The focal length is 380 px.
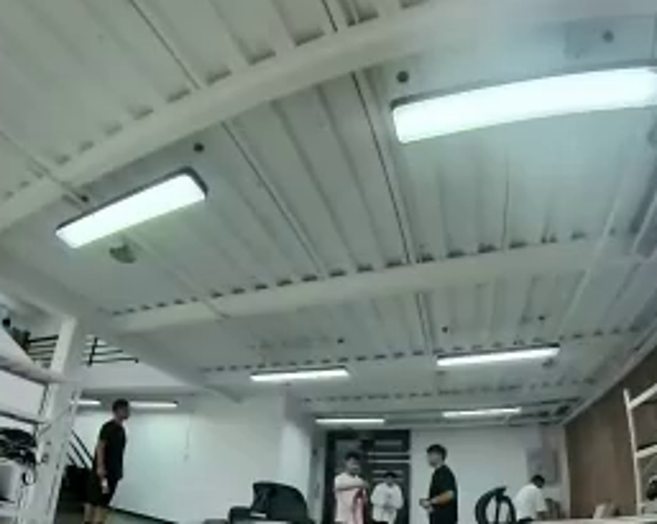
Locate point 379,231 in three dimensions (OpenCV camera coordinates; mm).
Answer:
(367, -221, 2867)

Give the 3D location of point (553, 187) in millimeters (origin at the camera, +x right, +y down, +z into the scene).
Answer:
(1441, -496, 2461)

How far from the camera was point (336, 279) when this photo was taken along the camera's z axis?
3.336m

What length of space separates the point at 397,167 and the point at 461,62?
28.17 inches

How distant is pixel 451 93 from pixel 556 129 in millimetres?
926

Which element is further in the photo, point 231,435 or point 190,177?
point 231,435

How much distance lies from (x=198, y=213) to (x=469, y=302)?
2.581m

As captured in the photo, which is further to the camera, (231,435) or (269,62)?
(231,435)

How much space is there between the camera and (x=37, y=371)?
107.34 inches

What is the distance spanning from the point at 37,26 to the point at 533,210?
3.072 metres

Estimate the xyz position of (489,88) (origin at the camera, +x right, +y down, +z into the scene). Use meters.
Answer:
(0.648, -0.686, 1.521)

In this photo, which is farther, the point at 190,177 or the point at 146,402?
the point at 146,402

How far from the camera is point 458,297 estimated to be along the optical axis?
3637mm

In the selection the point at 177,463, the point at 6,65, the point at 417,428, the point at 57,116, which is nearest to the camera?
the point at 6,65

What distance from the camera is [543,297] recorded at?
356.0 cm

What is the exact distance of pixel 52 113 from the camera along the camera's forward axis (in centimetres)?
182.0

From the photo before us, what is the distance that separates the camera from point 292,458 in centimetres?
522.2

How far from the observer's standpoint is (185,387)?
5123 millimetres

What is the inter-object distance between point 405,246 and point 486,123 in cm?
144.9

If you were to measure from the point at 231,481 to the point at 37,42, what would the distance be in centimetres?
549.6

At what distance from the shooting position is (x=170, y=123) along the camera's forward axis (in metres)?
1.830

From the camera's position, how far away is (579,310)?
368.9 cm

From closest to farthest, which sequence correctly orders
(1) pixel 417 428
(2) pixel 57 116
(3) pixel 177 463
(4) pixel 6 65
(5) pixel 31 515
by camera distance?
(4) pixel 6 65 < (2) pixel 57 116 < (5) pixel 31 515 < (3) pixel 177 463 < (1) pixel 417 428
